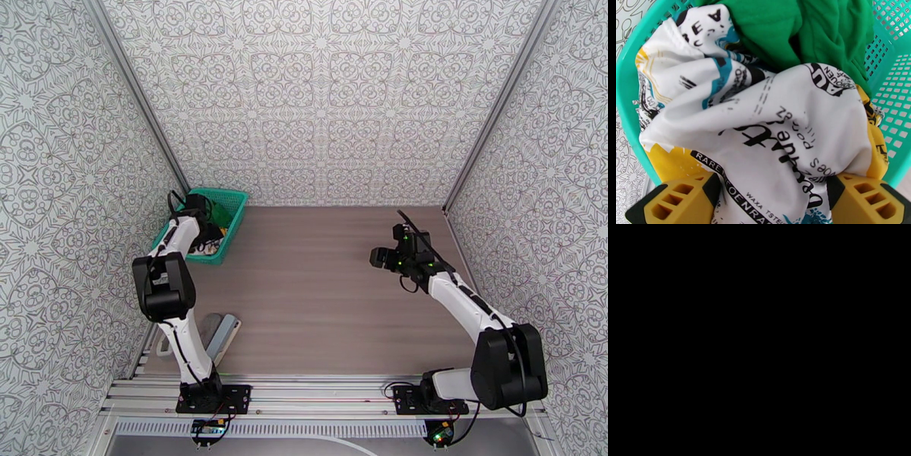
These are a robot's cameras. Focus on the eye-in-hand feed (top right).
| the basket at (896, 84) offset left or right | right 16.1 centimeters |
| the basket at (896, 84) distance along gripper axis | 7.9 centimeters |
